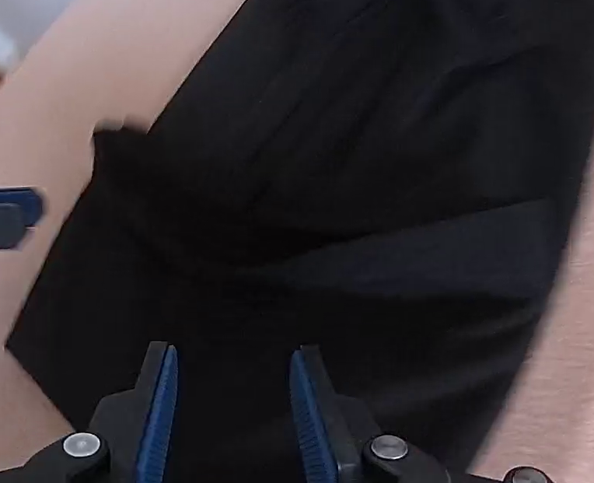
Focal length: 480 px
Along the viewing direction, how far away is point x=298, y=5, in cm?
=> 26 cm
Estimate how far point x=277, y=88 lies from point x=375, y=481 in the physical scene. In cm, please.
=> 19 cm
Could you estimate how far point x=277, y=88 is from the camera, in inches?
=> 9 in
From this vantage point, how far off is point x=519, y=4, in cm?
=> 19 cm
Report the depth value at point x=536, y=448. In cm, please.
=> 12 cm
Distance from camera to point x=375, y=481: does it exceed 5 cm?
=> yes
